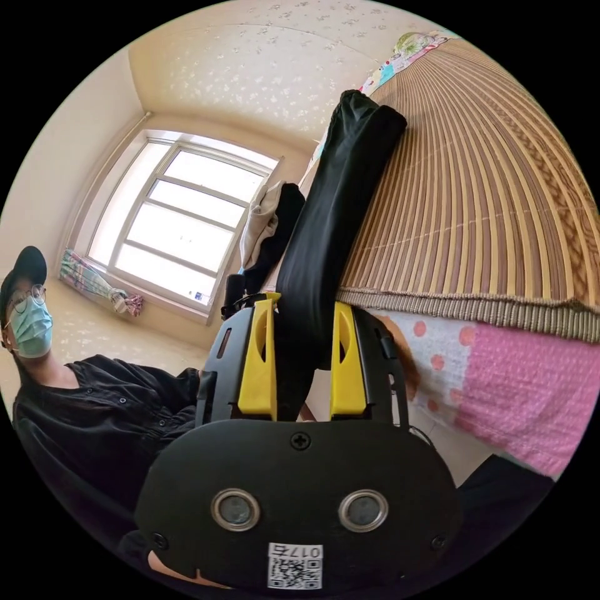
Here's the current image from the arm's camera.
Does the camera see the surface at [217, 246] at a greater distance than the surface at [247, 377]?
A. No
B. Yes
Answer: B. Yes
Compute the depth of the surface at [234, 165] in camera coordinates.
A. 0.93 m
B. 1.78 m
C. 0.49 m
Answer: B. 1.78 m
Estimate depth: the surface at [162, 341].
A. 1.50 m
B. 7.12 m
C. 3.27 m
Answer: A. 1.50 m
